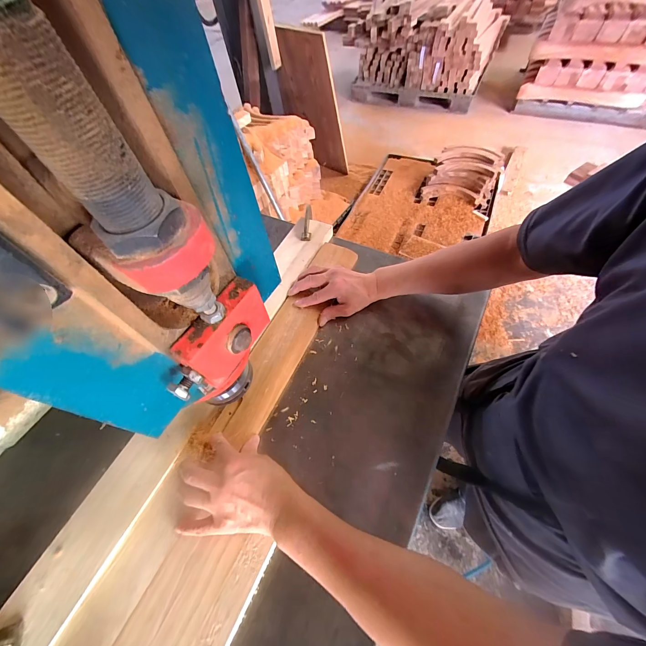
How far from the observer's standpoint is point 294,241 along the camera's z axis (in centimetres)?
62.2

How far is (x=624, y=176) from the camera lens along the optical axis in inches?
11.36

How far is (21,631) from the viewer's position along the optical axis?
323 millimetres

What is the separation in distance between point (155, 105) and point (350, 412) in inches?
16.53

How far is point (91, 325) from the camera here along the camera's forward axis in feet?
0.432

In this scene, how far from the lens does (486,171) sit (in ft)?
5.856

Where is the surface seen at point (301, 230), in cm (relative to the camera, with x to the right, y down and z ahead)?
(-4.7, -20.6, 64.1)

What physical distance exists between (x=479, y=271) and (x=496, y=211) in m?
1.970

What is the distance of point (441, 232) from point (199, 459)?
173.2 centimetres

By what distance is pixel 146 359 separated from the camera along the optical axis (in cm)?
16.6

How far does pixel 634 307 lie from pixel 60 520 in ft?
2.275

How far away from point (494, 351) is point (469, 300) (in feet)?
3.645

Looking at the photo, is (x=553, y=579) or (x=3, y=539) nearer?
(x=553, y=579)

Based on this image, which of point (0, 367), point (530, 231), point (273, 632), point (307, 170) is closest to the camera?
point (0, 367)

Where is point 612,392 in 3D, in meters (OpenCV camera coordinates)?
(0.236, 0.056, 0.234)

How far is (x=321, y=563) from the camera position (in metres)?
0.285

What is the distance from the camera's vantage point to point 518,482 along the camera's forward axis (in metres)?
0.365

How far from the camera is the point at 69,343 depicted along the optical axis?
12.6cm

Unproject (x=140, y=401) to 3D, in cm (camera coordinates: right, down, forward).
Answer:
(-11.1, 4.8, 17.5)

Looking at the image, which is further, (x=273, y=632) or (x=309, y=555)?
(x=273, y=632)

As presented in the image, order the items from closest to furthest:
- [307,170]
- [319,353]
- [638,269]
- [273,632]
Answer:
[638,269]
[273,632]
[319,353]
[307,170]

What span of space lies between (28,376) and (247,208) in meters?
0.144

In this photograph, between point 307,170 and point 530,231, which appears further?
point 307,170
